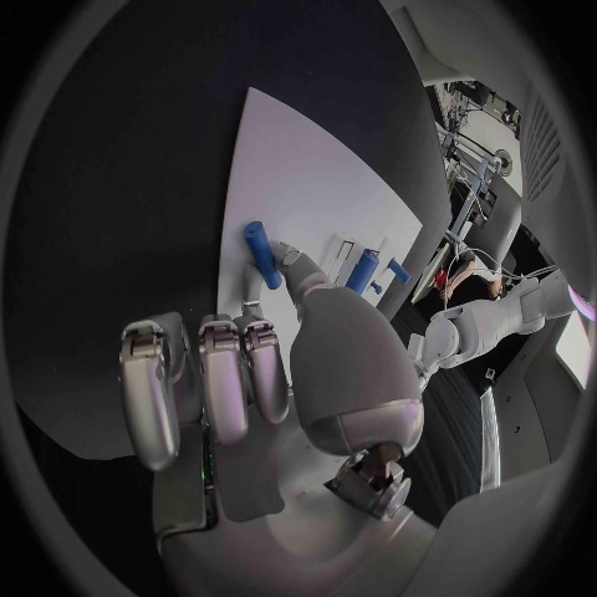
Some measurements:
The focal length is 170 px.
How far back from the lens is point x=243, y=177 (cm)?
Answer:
The depth is 9.2 centimetres.
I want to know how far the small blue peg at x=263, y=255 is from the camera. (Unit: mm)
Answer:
It's roughly 121 millimetres from the lens.
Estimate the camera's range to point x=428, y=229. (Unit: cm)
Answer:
34.9 centimetres or so.
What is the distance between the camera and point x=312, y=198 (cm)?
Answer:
Somewhere near 13.0 centimetres.
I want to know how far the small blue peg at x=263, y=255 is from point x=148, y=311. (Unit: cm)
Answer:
Just about 9.8 centimetres.
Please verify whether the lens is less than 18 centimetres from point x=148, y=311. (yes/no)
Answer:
yes
